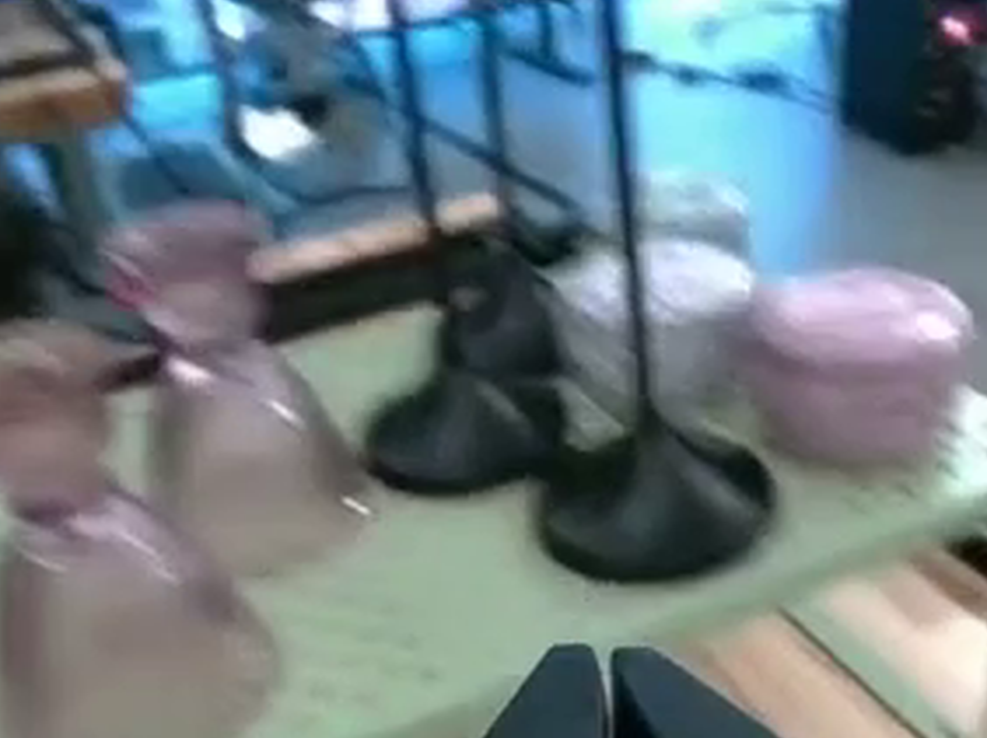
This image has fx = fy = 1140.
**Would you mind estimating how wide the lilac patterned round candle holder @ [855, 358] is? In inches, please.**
2.3

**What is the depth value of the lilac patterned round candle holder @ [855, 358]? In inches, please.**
12.1

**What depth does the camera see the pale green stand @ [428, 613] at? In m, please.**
0.295

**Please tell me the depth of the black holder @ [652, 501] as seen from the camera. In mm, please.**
300

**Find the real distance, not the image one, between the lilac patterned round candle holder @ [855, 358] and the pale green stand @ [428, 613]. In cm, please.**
13.3

